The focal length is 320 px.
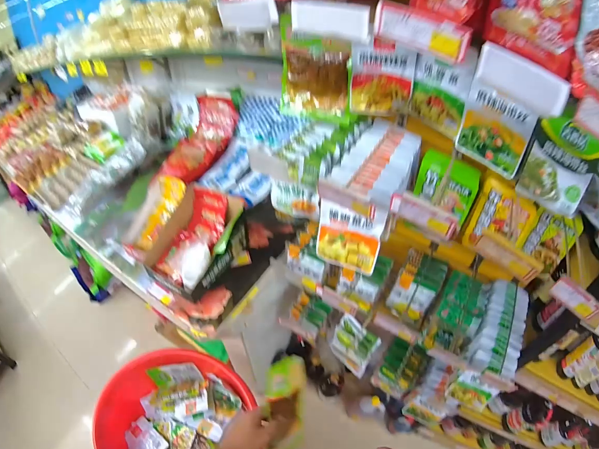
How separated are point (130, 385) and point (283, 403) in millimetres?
553

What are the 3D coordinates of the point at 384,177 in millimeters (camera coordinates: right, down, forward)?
(147, -82, 537)

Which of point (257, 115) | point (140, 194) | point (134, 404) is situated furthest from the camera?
point (257, 115)

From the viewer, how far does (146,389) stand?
0.854 m

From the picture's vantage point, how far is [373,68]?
0.489 m

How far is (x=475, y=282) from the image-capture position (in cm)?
71.3

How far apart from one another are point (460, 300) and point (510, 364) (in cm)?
20.5

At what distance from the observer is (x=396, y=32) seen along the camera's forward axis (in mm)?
280

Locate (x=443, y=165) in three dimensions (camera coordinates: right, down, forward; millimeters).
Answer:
(267, -113, 547)

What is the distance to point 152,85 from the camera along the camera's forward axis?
1.444m

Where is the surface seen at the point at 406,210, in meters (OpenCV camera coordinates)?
(0.145, -0.021, 0.419)

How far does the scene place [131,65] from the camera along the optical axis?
1.448 meters

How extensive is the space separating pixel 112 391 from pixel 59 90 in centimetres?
243.5

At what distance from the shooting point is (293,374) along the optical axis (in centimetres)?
59.4

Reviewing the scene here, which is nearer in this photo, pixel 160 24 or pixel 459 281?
pixel 459 281

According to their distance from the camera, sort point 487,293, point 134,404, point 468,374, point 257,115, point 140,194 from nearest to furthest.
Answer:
point 468,374 < point 487,293 < point 134,404 < point 140,194 < point 257,115

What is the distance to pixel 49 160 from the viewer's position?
1239 mm

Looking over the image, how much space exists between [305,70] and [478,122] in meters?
0.319

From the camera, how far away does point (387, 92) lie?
1.691ft

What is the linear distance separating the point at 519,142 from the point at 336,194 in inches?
12.06

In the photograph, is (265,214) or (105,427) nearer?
(105,427)

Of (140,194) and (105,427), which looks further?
(140,194)

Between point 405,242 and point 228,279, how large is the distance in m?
0.478
